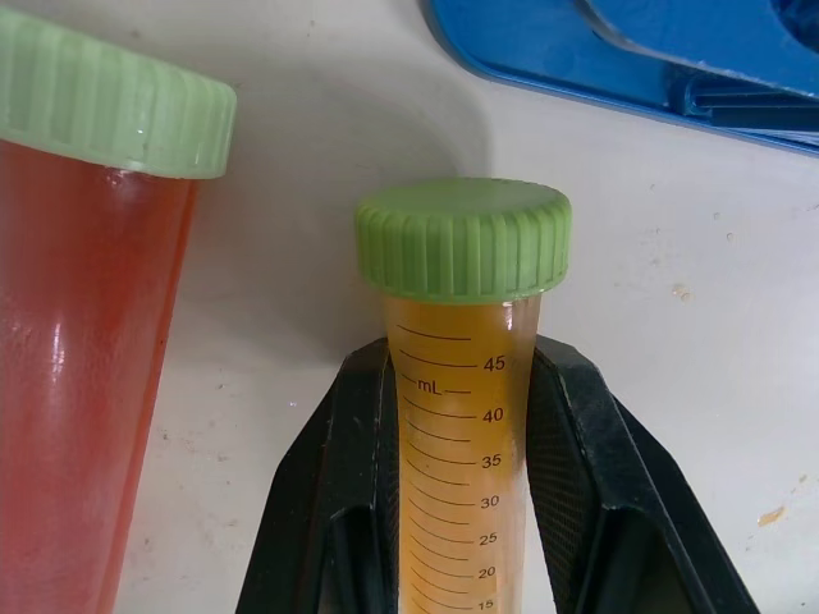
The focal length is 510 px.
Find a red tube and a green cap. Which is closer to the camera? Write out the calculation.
Red tube: at (60, 517), depth ≈ 9.0 cm
Green cap: at (83, 99), depth ≈ 6.0 cm
Comparison: 6.0 < 9.0
Closer: green cap
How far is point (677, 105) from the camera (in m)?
0.095
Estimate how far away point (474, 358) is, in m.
0.080
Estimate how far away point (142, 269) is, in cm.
8.1
